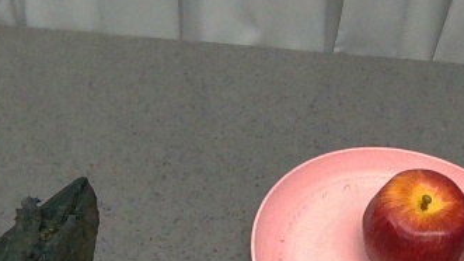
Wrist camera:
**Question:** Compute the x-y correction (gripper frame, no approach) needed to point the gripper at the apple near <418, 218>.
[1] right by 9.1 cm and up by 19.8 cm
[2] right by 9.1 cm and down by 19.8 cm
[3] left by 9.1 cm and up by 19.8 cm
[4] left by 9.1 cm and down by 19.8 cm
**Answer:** 2

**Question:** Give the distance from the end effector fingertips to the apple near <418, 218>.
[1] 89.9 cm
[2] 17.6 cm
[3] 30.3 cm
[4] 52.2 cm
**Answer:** 3

